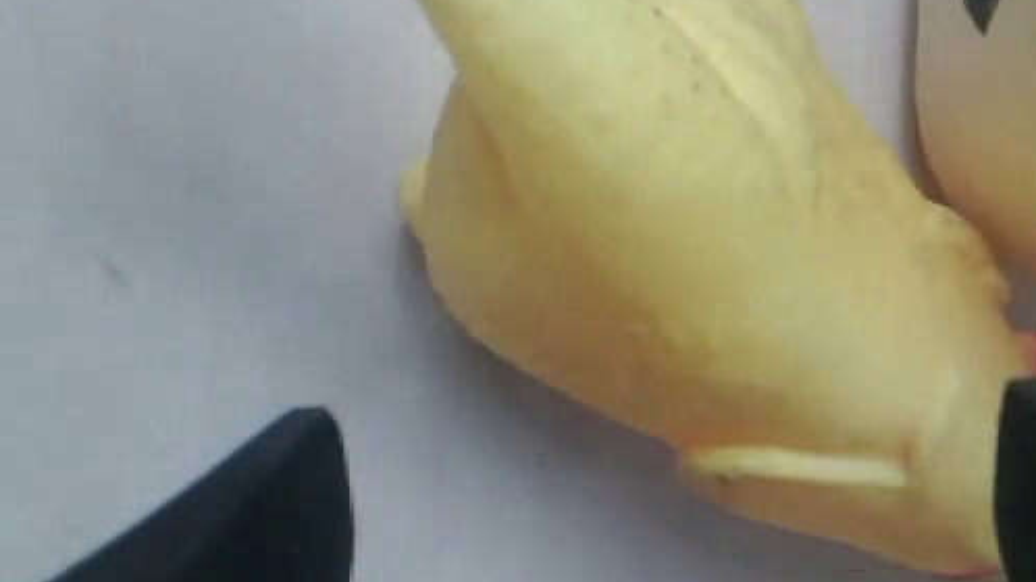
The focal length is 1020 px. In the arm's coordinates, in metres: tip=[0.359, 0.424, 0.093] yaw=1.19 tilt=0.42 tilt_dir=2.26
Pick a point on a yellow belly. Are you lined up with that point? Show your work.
Yellow belly: pixel (687, 260)
Spot straight below the gripper: (613, 413)
Error right in the image ~ 0.006 m
Error up in the image ~ 0.025 m
Image right, in the arm's axes = (cos(yaw), sin(yaw)) = (cos(1.19), sin(1.19)) = (0.372, 0.928)
Image up, in the arm's axes = (-sin(yaw), cos(yaw)) = (-0.928, 0.372)
Move = error right * image right + error up * image up = 0.006 * (0.372, 0.928) + 0.025 * (-0.928, 0.372) = (-0.021, 0.015) m
New position = tip + move = (0.359, 0.424) + (-0.021, 0.015) = (0.338, 0.439) m
Length of the move = sqrt((-0.021)**2 + 0.015**2) = 0.026 m
Lined up (within 0.02 m)? 0.026 >= 0.02, so no
